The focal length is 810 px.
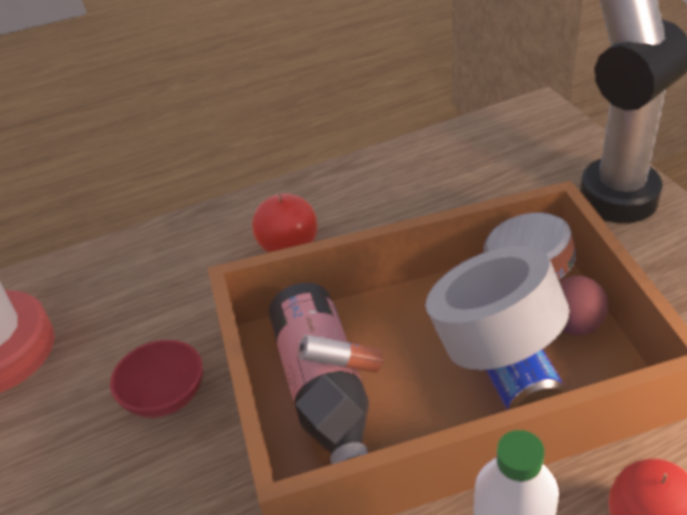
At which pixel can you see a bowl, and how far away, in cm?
(156, 378), 77.6 cm

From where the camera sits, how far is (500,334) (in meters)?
0.626

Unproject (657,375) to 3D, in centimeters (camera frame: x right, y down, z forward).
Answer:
(25.5, 9.6, 63.5)

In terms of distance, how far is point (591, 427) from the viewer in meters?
0.653

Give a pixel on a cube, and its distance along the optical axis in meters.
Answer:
[329, 409], 0.627 meters

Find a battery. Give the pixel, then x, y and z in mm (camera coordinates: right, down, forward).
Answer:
(339, 354), at (-2, 80, 677)

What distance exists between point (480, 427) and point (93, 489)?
328 mm

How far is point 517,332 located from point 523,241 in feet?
0.522

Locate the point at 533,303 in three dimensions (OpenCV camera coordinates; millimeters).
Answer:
(149, 37, 624)

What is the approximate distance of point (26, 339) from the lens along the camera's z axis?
785 millimetres

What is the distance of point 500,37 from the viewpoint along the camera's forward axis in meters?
2.173

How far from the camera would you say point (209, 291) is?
0.862m

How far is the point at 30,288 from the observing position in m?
0.889

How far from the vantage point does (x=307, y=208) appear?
0.863 m

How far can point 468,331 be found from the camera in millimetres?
633
